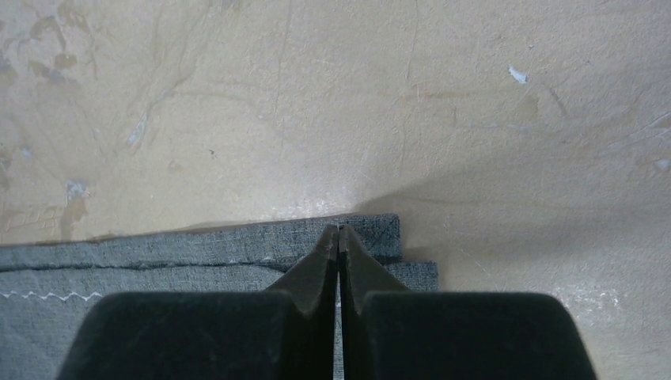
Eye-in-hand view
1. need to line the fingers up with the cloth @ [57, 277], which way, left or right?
left
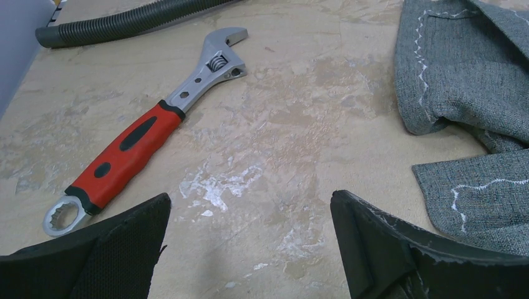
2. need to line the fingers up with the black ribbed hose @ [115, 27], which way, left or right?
left
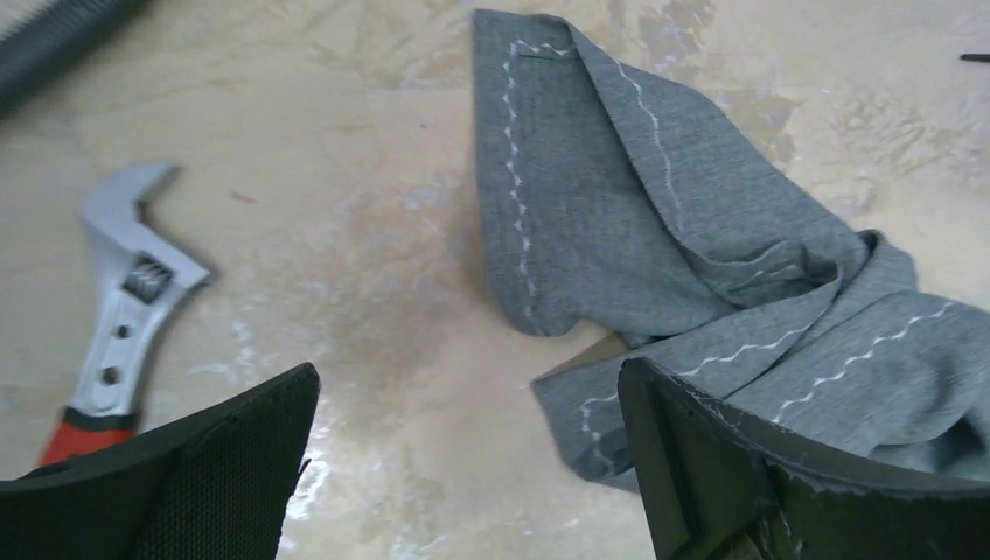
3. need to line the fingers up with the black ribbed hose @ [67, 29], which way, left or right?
left
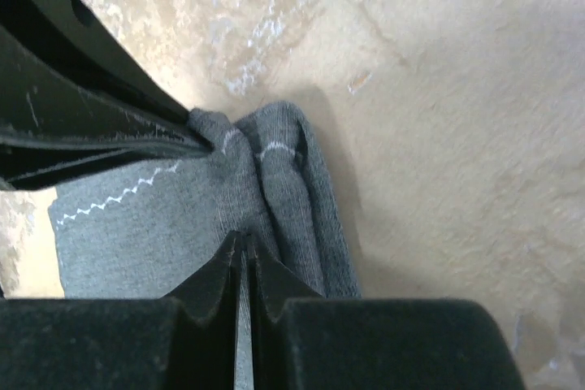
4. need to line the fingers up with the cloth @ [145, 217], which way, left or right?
left
